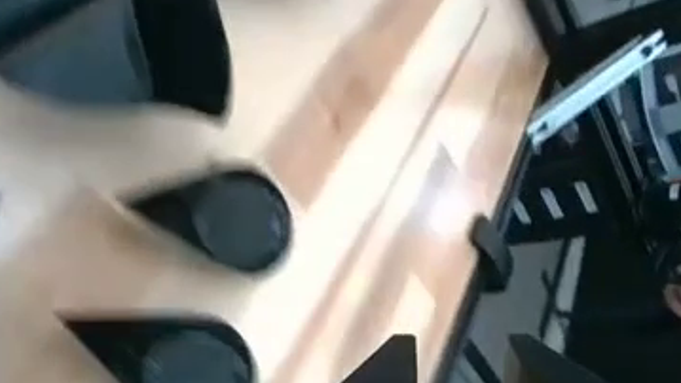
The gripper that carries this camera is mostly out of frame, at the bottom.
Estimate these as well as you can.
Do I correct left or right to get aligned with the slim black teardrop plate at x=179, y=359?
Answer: Left.
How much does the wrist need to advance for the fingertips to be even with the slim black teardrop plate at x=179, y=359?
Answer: 11.4 cm.
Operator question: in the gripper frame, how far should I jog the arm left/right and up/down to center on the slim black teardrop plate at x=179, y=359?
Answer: 10.0 cm left, 6.2 cm down.
